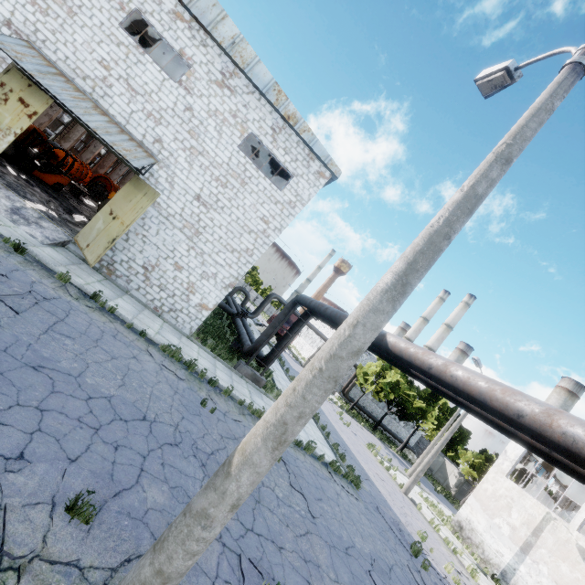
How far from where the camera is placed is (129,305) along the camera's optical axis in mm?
11977

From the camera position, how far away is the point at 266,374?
1922 cm

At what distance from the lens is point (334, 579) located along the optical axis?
673 centimetres

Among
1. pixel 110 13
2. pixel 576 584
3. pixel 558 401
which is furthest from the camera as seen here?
pixel 558 401

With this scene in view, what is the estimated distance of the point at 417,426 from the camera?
3881cm

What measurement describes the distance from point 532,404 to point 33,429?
24.7 ft

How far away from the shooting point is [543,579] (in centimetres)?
1591

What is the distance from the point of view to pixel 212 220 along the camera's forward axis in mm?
14039

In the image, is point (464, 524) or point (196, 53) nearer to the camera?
point (196, 53)

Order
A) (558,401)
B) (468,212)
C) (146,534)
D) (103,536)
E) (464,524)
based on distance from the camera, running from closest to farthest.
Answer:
(468,212)
(103,536)
(146,534)
(464,524)
(558,401)

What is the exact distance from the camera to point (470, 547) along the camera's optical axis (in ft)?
62.0

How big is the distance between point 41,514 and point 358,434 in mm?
27499

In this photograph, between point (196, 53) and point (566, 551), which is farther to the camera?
point (566, 551)

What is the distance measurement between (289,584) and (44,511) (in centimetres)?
460

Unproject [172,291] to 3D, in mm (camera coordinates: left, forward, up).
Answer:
(5740, 13969, 65)

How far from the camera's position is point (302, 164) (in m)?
14.8

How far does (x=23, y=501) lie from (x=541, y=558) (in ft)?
81.5

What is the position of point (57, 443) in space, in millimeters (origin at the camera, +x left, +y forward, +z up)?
(3675, 4566, -2362)

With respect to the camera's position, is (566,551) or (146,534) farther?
(566,551)

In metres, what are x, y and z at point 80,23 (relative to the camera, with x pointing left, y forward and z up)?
(8.49, 11.74, 10.81)

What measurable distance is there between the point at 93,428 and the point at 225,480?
3749mm

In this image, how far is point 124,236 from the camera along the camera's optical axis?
1313cm

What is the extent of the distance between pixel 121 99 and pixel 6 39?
3.62 metres
